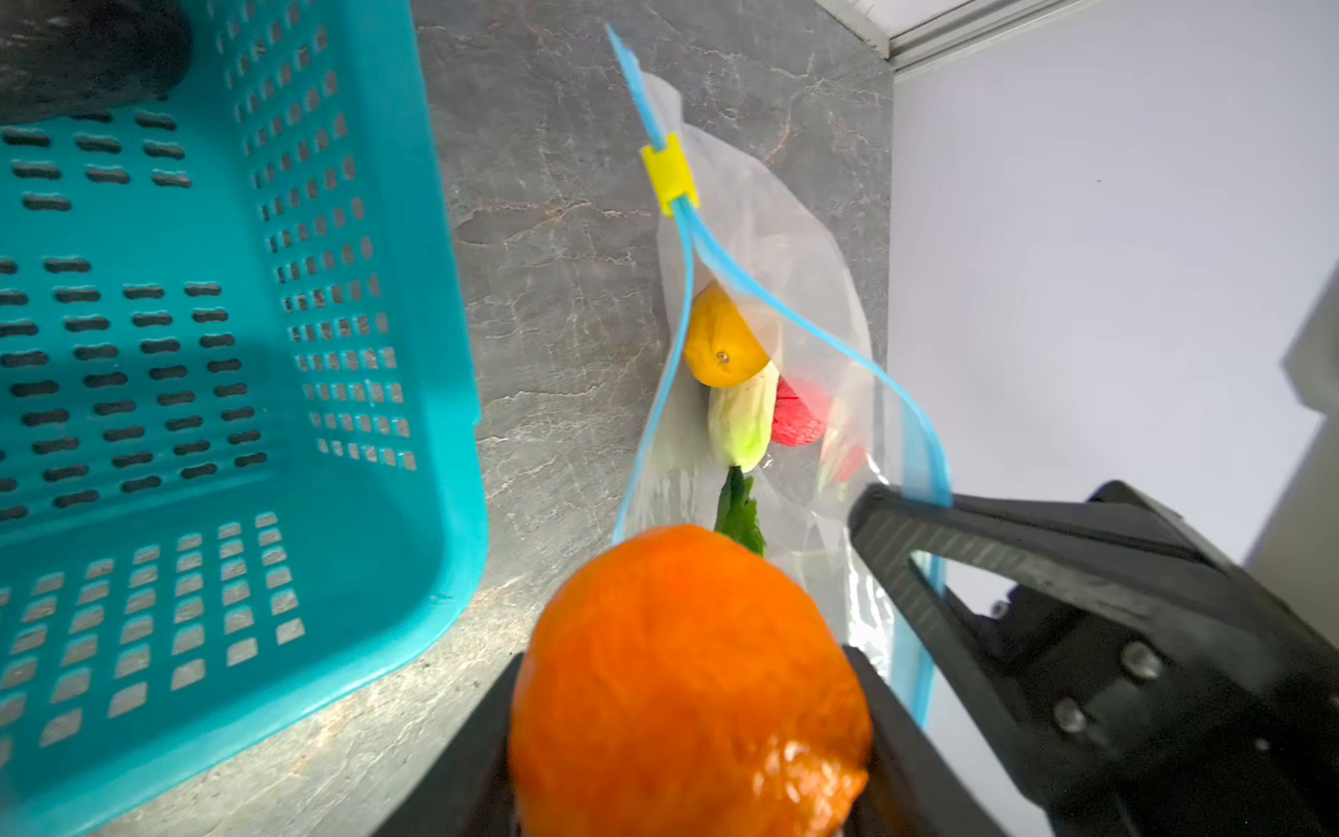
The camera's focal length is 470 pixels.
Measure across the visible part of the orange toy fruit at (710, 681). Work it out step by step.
Actual span: about 5.0 cm
Endpoints: (517, 681), (857, 681)
Span in the image = 857 - 517 = 340 px
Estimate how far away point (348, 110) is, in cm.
12.8
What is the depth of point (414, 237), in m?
0.133
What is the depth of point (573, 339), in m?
0.290
